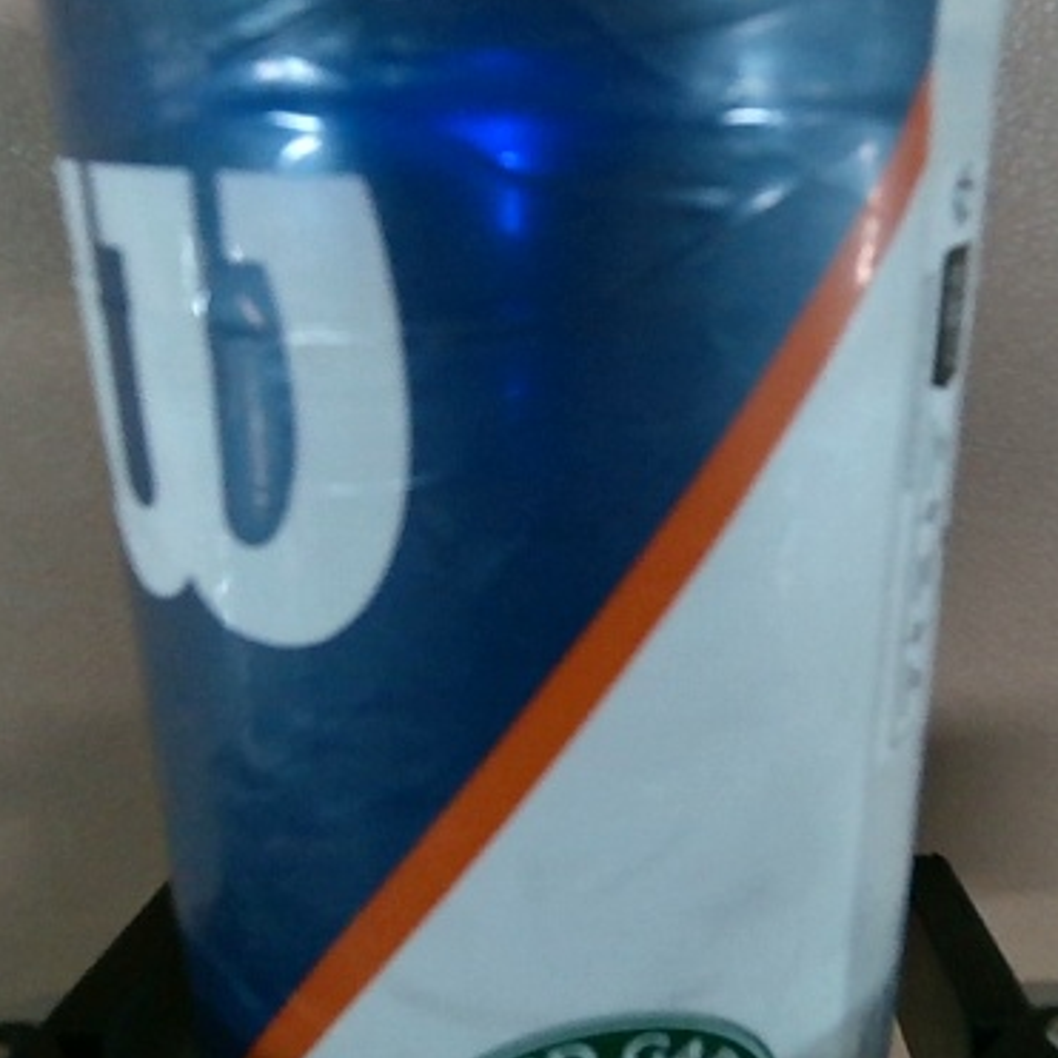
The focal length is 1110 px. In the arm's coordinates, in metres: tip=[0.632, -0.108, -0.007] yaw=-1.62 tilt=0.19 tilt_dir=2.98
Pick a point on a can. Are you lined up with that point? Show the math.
Can: at (548, 443)
Where the gripper would land: (567, 876)
Offset right in the image ≈ 0.007 m
Offset up in the image ≈ 0.085 m
Image right, in the arm's axes = (cos(yaw), sin(yaw)) = (cos(-1.62), sin(-1.62)) = (-0.049, -0.999)
Image up, in the arm's axes = (-sin(yaw), cos(yaw)) = (0.999, -0.049)
Move = offset right × image right + offset up × image up = 0.007 × (-0.049, -0.999) + 0.085 × (0.999, -0.049) = (0.085, -0.011) m
New position = tip + move = (0.632, -0.108) + (0.085, -0.011) = (0.717, -0.119) m
Length of the move = √(0.085² + (-0.011)²) = 0.086 m
Lined up (within 0.02 m)? 0.086 ≥ 0.02, so no
